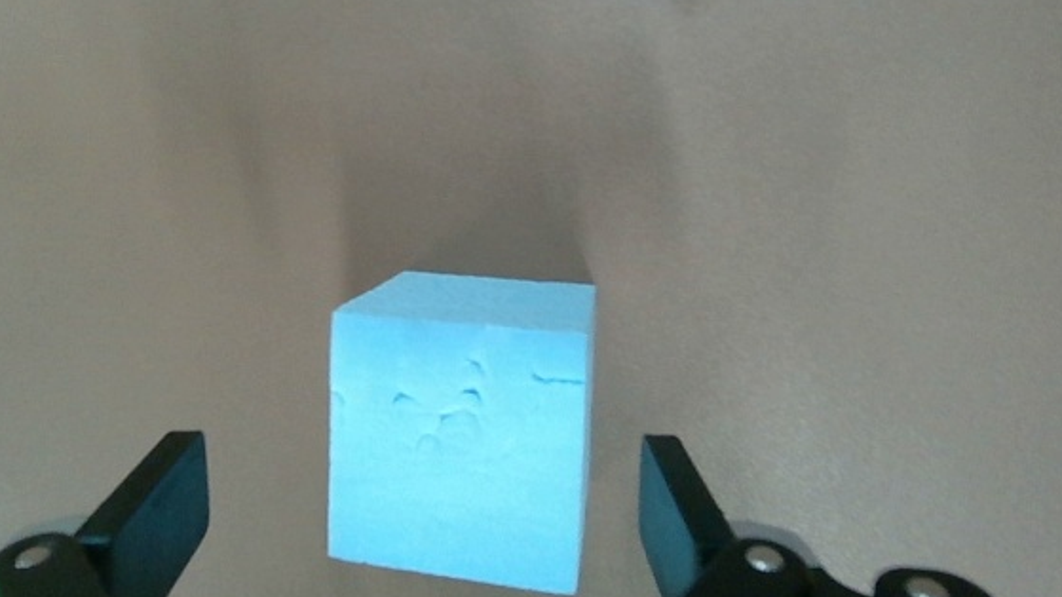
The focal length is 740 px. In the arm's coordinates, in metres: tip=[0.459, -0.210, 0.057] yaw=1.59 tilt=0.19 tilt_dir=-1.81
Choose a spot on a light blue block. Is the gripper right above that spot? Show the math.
Light blue block: pixel (460, 371)
Where the gripper would land: (429, 467)
Gap right in the image ~ 0.007 m
Gap up in the image ~ 0.023 m
Image right, in the arm's axes = (cos(yaw), sin(yaw)) = (cos(1.59), sin(1.59)) = (-0.019, 1.000)
Image up, in the arm's axes = (-sin(yaw), cos(yaw)) = (-1.000, -0.019)
Move = gap right * image right + gap up * image up = 0.007 * (-0.019, 1.000) + 0.023 * (-1.000, -0.019) = (-0.023, 0.007) m
Goal = tip + move = (0.459, -0.210) + (-0.023, 0.007) = (0.436, -0.203) m
Distance to move = sqrt((-0.023)**2 + 0.007**2) = 0.024 m
Lined up (within 0.02 m)? 0.024 >= 0.02, so no
